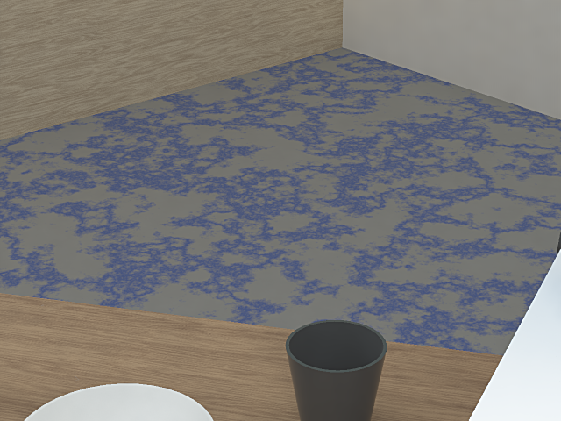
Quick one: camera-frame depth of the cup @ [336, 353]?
About 1.11 metres
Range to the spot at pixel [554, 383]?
About 0.57 metres
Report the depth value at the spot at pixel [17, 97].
About 3.58 metres
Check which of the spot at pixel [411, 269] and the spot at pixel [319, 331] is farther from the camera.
The spot at pixel [411, 269]
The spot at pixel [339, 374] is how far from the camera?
About 1.03 metres
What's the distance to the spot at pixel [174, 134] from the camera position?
About 3.62 metres
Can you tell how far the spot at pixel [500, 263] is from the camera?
About 2.86 metres
